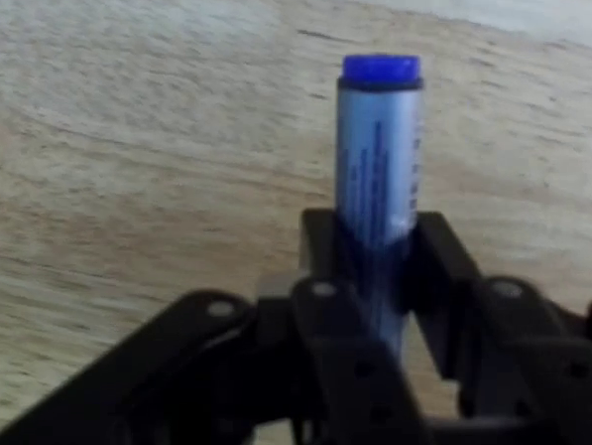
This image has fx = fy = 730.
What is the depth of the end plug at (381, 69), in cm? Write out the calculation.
Physical size ≈ 1.7 cm
Edge pixels: (342, 69), (420, 69)
Apparent size = 420 - 342 = 78 px
Distance from the camera = focal length × physical size / apparent size = 730 × 1.7 / 78 = 15.9 cm
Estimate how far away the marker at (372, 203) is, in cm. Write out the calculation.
Physical size ≈ 1.8 cm
Edge pixels: (335, 202), (416, 206)
Apparent size = √((416 - 335)² + (206 - 202)²) = 81 px
Distance from the camera = focal length × physical size / apparent size = 730 × 1.8 / 81 = 16.2 cm
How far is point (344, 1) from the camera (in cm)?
22.8
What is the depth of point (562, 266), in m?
0.234
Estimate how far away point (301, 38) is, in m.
0.230
